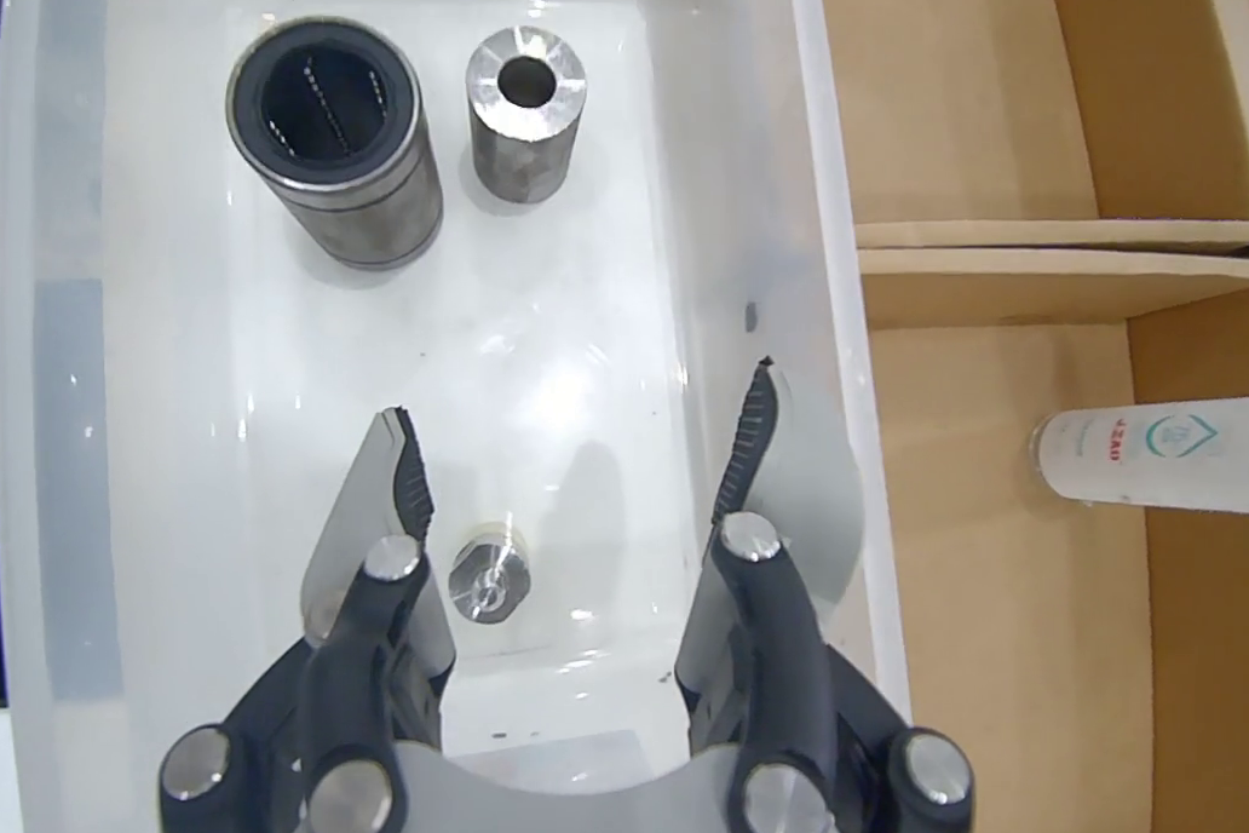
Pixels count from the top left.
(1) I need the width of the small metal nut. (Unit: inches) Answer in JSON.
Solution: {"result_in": 1.2}
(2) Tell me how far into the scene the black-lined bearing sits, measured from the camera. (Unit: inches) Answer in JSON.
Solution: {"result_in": 7.3}
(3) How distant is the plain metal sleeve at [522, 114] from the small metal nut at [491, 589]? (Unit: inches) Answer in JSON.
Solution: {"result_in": 6.5}
